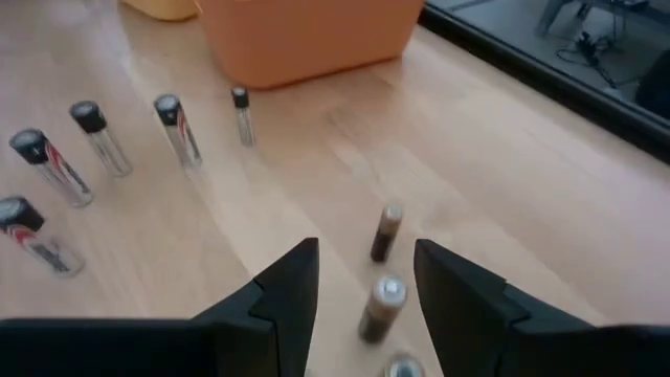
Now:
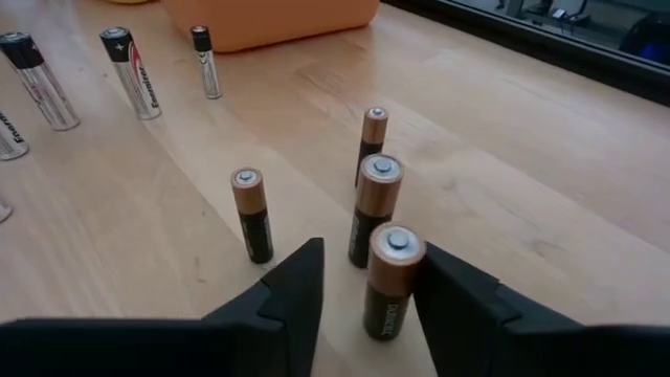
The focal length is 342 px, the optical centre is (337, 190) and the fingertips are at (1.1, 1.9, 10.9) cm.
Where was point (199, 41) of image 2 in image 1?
[238, 100]
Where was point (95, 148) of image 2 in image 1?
[147, 198]
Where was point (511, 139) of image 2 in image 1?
[521, 207]
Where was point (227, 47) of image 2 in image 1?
[262, 85]
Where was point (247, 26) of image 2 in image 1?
[282, 67]
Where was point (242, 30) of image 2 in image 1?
[277, 71]
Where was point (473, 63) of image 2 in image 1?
[497, 108]
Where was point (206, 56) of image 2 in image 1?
[244, 112]
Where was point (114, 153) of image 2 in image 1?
[163, 205]
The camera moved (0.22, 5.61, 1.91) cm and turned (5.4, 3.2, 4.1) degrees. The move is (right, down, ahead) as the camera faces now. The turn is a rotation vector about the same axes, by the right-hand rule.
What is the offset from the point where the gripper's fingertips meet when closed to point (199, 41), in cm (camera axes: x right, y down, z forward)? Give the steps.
In image 1: (238, 100)
Lens distortion: small
Corrected for the turn = (238, 100) rotated by (-5.4, -3.2, -4.1) degrees = (214, 140)
Disparity in y = 140 - 41 = 99 px
Pixels from centre = 140 - 190 = -50 px
Depth = (focal length × move down - pixels from centre × move ahead) / disparity = (342 × 5.61 - (-50) × 1.91) / 99 = (1918.62 - (-95.5)) / 99 = 2014.12 / 99 = 20.3 cm
Right of the camera = (x - centre x) × depth / focal length = (199 - 337) × 20.3 / 342 = -8.2 cm
Down from the camera = (y - centre y) × depth / focal length = (41 - 190) × 20.3 / 342 = -8.8 cm
From the fingertips = (right, down, depth) - fingertips = (-8.2, -8.8, 20.3) - (1.1, 1.9, 10.9) = (-9.3, -10.7, 9.4) cm
Is that point where the fingertips would close? no
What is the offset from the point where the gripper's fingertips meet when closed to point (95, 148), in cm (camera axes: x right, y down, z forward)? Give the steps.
In image 1: (147, 198)
Lens distortion: small
Corrected for the turn = (147, 198) rotated by (-5.4, -3.2, -4.1) degrees = (122, 246)
Disparity in y = 246 - 148 = 98 px
Pixels from centre = 246 - 190 = 56 px
Depth = (focal length × move down - pixels from centre × move ahead) / disparity = (342 × 5.61 - 56 × 1.91) / 98 = (1918.62 - 106.96) / 98 = 1811.66 / 98 = 18.5 cm
Right of the camera = (x - centre x) × depth / focal length = (95 - 337) × 18.5 / 342 = -13.1 cm
Down from the camera = (y - centre y) × depth / focal length = (148 - 190) × 18.5 / 342 = -2.3 cm
From the fingertips = (right, down, depth) - fingertips = (-13.1, -2.3, 18.5) - (1.1, 1.9, 10.9) = (-14.2, -4.2, 7.6) cm
Is that point where the fingertips would close? no
